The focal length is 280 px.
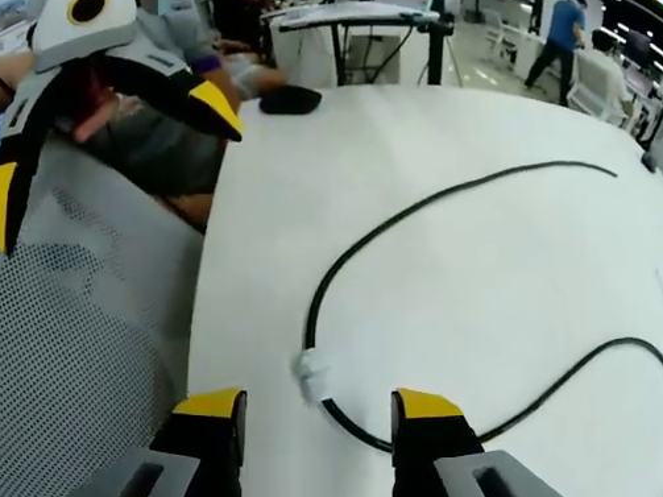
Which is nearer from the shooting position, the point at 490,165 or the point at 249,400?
the point at 249,400

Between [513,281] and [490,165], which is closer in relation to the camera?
[513,281]

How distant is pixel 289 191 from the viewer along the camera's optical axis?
0.277m

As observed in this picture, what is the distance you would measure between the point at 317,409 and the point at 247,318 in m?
0.084

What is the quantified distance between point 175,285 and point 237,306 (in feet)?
0.270

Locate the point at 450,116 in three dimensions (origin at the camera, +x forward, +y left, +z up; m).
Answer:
(0.370, -0.187, 0.203)

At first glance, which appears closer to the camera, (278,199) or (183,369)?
(183,369)

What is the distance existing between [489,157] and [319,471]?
0.373 metres

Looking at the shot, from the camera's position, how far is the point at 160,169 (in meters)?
0.501

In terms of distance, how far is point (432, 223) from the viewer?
0.242m

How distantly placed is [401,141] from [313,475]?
0.349 meters

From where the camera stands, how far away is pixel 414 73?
4.946 feet

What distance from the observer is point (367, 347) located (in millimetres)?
180

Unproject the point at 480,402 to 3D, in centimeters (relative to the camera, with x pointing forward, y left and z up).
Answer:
(14.8, -10.3, -10.2)

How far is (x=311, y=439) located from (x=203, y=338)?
10.8cm

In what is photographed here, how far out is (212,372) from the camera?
170 mm

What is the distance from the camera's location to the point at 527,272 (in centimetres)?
20.6

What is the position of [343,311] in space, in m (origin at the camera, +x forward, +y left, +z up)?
(0.196, -0.009, -0.045)

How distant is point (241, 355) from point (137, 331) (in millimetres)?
97

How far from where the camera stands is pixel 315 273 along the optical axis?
0.712 ft

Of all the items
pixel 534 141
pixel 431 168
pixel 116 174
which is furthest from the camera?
pixel 534 141

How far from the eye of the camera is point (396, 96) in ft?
1.354

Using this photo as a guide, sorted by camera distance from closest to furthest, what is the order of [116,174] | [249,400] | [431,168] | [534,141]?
[249,400] → [116,174] → [431,168] → [534,141]
